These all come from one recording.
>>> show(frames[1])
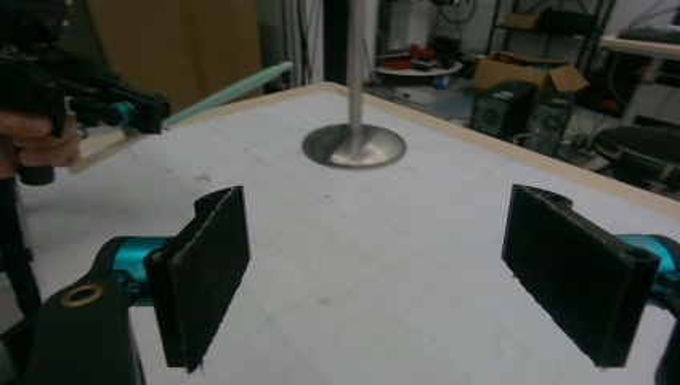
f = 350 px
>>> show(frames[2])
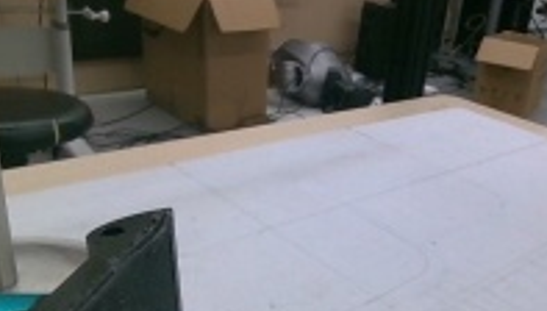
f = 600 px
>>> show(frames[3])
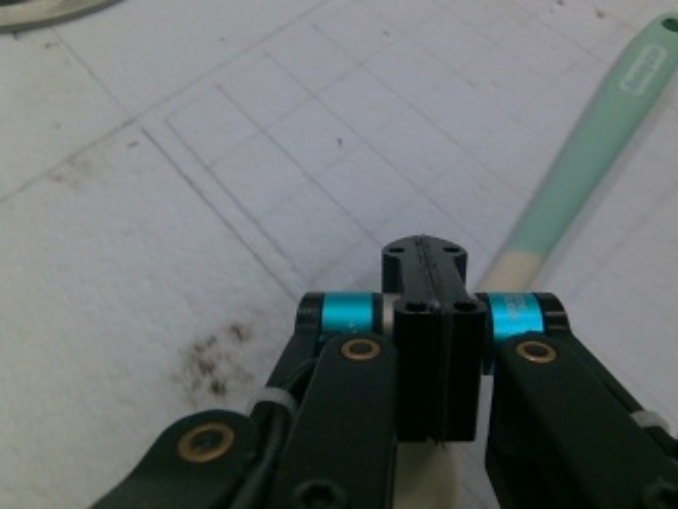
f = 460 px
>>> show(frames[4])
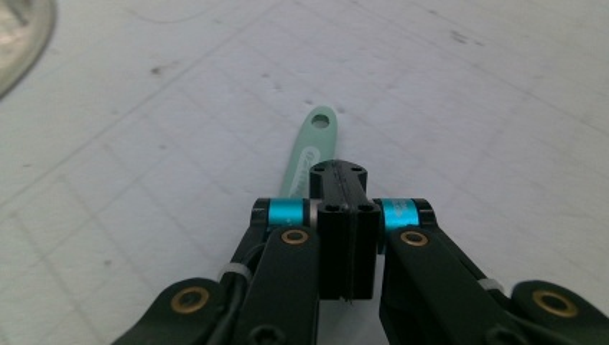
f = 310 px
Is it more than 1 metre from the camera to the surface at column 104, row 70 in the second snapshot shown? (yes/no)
Yes
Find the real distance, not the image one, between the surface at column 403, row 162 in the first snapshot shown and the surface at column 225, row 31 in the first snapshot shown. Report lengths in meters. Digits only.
1.678
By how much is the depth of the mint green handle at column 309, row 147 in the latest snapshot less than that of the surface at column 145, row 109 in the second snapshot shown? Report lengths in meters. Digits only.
2.521
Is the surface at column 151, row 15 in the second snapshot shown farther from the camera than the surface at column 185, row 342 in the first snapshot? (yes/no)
Yes
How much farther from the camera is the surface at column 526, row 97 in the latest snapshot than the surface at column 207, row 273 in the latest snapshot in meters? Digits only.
0.028
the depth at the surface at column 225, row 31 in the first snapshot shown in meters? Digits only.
1.781
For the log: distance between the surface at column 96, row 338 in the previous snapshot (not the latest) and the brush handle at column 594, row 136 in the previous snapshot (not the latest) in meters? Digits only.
0.150
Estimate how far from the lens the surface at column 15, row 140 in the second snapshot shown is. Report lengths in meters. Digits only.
1.154
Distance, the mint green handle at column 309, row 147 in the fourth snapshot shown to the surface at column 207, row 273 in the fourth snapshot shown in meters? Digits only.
0.057
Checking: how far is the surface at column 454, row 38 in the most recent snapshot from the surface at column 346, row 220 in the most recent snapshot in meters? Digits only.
0.127
